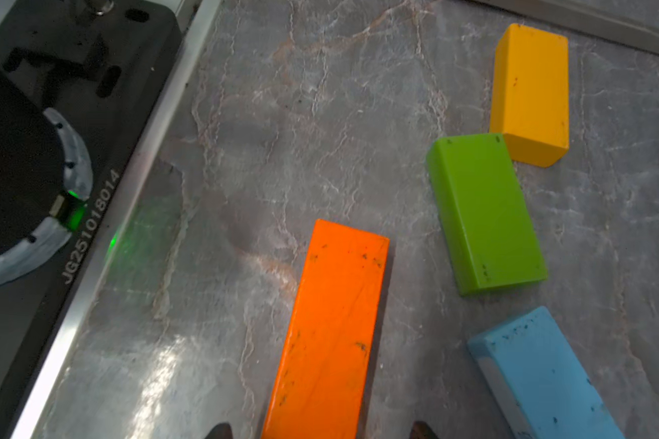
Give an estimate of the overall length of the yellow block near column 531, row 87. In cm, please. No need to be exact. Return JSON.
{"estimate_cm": 6}
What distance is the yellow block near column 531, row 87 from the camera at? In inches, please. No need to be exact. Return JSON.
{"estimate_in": 6}
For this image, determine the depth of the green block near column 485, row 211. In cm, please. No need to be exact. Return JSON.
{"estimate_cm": 13}
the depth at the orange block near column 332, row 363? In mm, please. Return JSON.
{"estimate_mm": 113}
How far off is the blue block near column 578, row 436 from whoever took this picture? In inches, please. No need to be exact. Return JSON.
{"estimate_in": 4}
